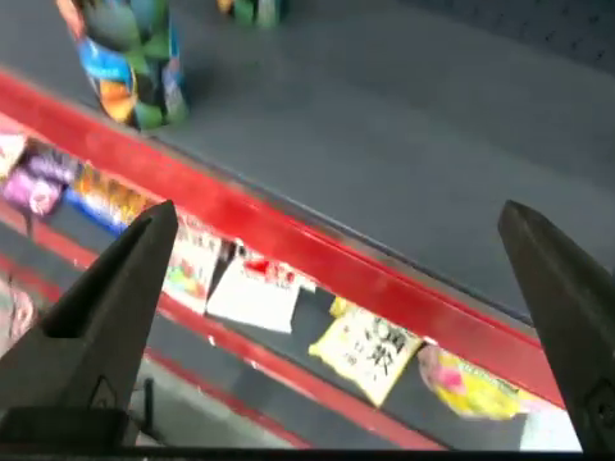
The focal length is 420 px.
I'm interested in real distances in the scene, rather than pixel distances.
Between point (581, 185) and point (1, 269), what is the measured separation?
1.289 m

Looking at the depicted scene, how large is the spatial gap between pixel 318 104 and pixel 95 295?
0.286m

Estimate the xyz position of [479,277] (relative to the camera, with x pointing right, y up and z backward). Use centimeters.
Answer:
(11.1, -3.0, -27.1)

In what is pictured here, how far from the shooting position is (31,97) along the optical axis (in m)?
0.325

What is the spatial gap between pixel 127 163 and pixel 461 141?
26.0cm

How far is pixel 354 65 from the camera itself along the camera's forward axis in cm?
37.3

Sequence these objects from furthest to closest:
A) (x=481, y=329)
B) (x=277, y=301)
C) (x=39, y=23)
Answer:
(x=277, y=301) → (x=39, y=23) → (x=481, y=329)

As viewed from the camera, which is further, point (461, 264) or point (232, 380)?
point (232, 380)

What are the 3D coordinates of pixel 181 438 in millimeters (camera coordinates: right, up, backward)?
(-315, -522, -1046)

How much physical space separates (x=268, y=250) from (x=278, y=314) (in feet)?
1.264

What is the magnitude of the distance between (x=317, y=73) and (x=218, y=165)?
132mm

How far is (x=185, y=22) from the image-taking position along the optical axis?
38.9cm

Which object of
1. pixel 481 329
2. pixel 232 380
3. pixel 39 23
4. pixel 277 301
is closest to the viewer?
pixel 481 329

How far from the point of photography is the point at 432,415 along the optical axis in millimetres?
628

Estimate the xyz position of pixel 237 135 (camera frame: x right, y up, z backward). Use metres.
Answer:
(-0.052, 0.071, -0.316)

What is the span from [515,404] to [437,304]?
393 mm

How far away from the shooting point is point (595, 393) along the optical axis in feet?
0.264

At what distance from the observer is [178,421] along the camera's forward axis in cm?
105.7

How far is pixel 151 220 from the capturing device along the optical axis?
110 mm

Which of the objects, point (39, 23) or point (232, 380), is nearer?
point (39, 23)

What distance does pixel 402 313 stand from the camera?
0.277 meters

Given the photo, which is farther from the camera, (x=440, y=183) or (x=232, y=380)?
(x=232, y=380)

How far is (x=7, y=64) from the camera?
335mm
